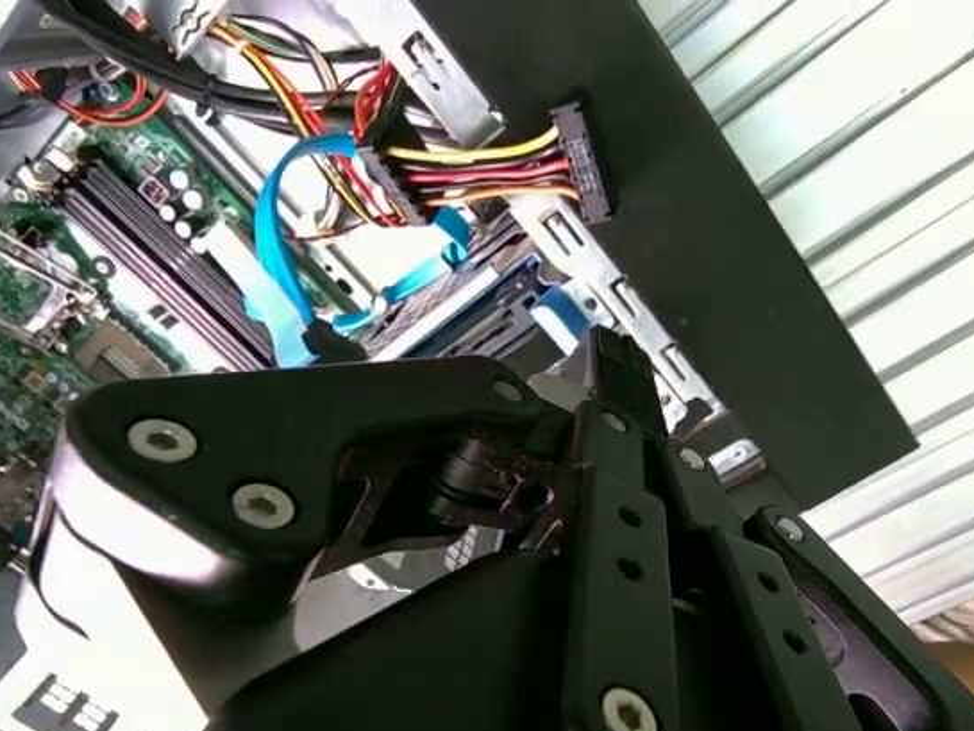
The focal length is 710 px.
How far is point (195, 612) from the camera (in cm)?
7.0
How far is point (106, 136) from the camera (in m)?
0.31
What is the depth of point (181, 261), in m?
0.33
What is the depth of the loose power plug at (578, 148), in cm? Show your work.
True size ≈ 2.4 cm
Edges: (565, 104), (601, 222)
Size in the image = √((601 − 565)² + (222 − 104)²) = 123 px
Distance = focal length × true size ÷ size in the image = 710 × 2.4 ÷ 123 = 13.9 cm
